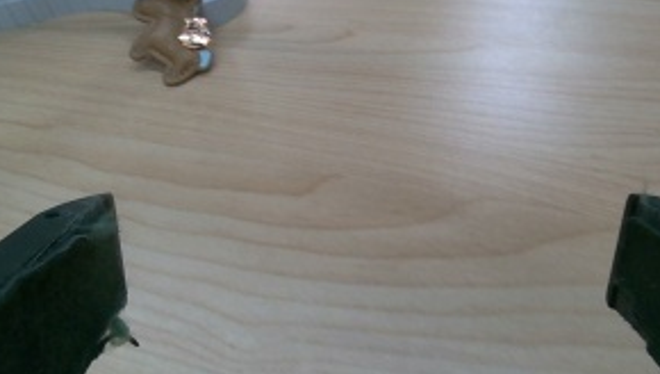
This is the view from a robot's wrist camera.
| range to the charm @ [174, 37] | 24.0 cm |
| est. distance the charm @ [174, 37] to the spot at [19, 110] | 8.1 cm |
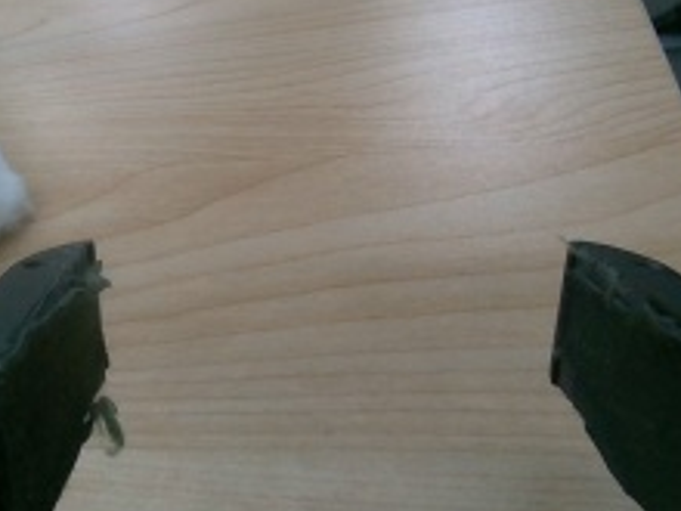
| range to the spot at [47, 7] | 27.0 cm |
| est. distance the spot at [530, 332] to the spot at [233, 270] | 6.9 cm |
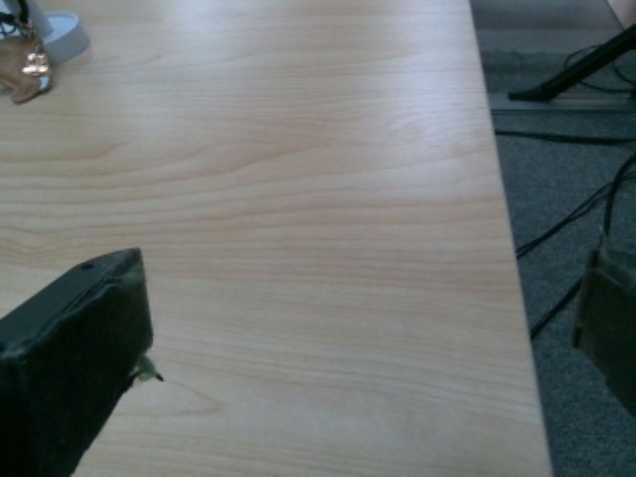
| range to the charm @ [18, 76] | 28.3 cm |
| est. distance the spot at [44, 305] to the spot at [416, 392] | 11.3 cm |
